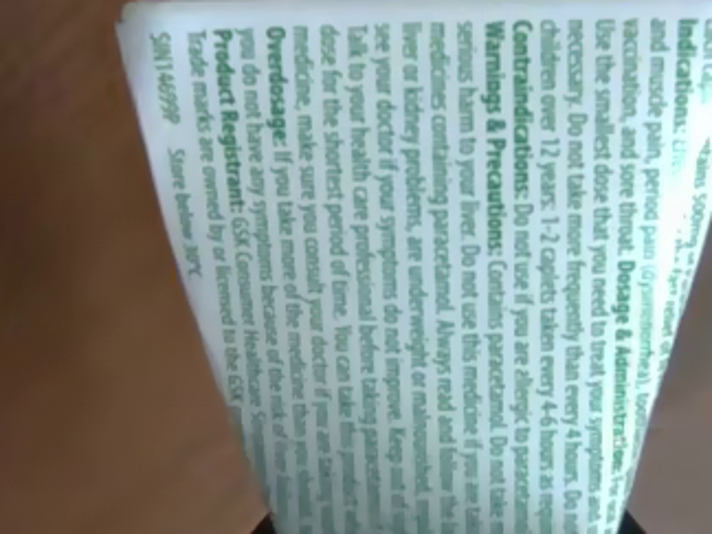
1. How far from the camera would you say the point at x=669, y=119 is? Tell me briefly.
Roughly 0.049 m.
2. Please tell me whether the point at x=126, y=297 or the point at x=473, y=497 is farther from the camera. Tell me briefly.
My answer is the point at x=126, y=297.
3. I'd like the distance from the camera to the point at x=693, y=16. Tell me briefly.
About 0.047 m.
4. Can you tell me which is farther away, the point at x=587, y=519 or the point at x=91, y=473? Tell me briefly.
That would be the point at x=91, y=473.
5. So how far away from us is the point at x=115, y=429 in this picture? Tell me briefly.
That's 0.318 m.
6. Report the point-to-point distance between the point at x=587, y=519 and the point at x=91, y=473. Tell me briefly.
Best guess: 0.300 m.
